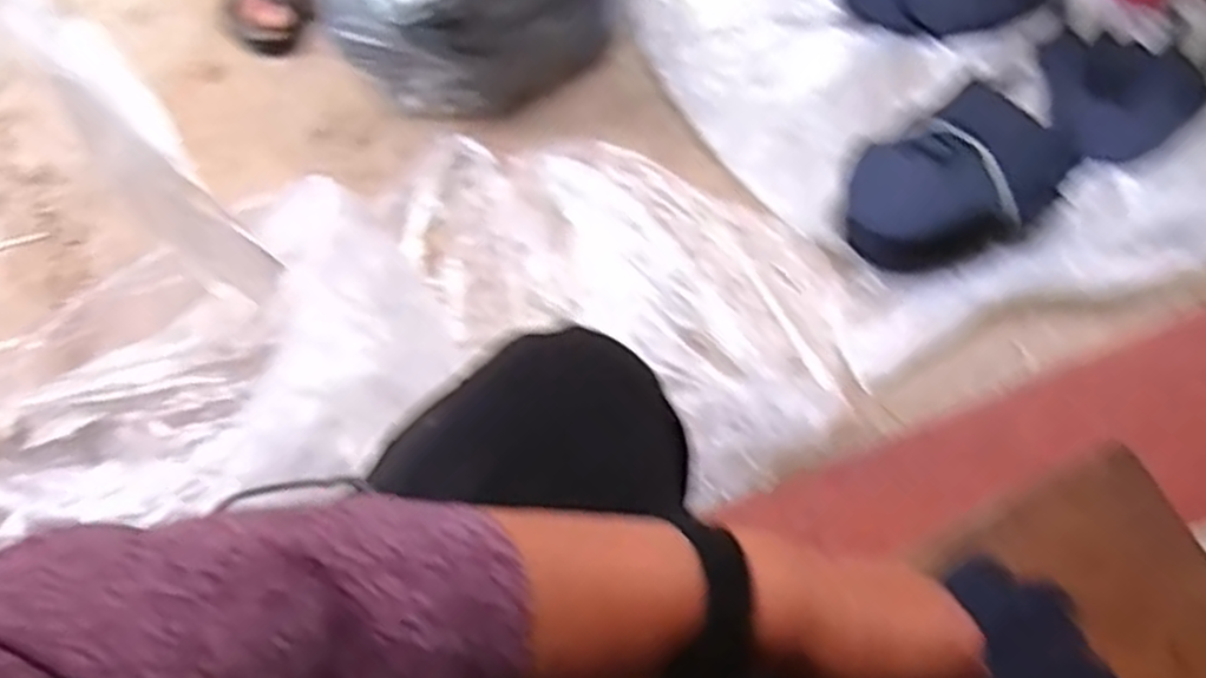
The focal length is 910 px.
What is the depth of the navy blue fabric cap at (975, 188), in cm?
107.7
